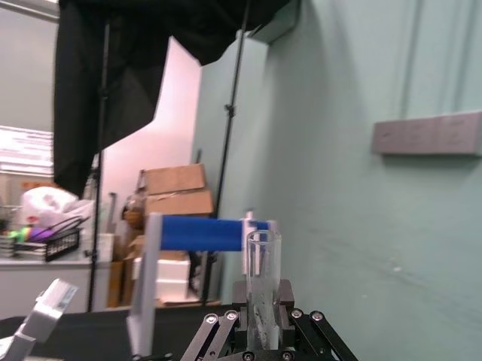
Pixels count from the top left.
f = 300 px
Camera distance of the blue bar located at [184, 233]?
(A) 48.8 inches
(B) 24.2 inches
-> (B) 24.2 inches
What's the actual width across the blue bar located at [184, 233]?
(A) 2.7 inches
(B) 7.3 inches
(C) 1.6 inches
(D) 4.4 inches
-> (A) 2.7 inches
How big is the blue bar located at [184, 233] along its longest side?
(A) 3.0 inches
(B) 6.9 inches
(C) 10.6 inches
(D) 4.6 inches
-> (B) 6.9 inches
